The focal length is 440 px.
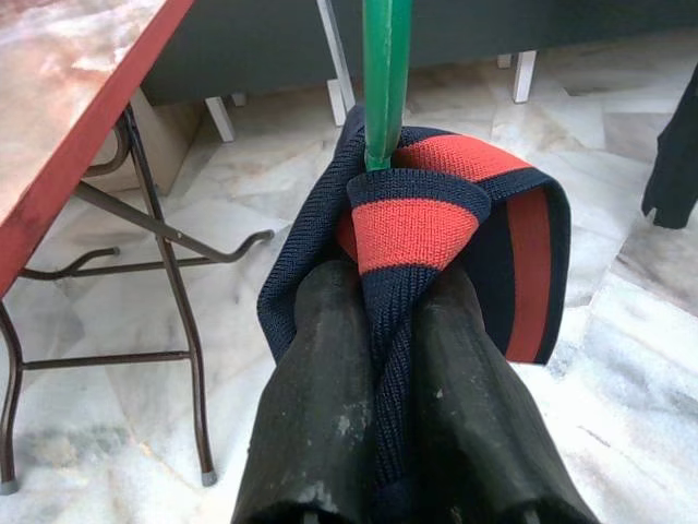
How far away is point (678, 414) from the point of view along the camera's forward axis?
28.92 inches

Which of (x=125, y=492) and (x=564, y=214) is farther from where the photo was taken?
(x=125, y=492)

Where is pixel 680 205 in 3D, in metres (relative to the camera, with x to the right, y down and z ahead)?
(0.677, -0.117, 0.896)

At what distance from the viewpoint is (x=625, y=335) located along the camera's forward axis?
32.89 inches

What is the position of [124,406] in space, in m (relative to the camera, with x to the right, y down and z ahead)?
(-0.470, 0.300, 0.903)

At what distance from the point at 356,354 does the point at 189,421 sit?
2.974 feet

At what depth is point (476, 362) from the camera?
2.39 inches

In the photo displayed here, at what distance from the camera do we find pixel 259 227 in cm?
117.6

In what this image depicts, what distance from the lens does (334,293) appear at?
0.07m

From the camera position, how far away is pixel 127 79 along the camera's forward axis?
349mm

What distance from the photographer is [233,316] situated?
998 millimetres

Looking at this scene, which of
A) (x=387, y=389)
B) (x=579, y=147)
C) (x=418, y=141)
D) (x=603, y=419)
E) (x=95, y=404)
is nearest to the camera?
(x=387, y=389)

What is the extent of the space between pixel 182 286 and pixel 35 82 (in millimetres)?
454

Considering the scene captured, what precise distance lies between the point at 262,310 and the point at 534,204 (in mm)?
65

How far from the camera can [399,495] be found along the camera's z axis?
2.48 inches

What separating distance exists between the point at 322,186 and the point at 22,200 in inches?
9.60

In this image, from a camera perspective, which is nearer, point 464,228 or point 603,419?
point 464,228

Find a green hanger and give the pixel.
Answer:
[383, 76]
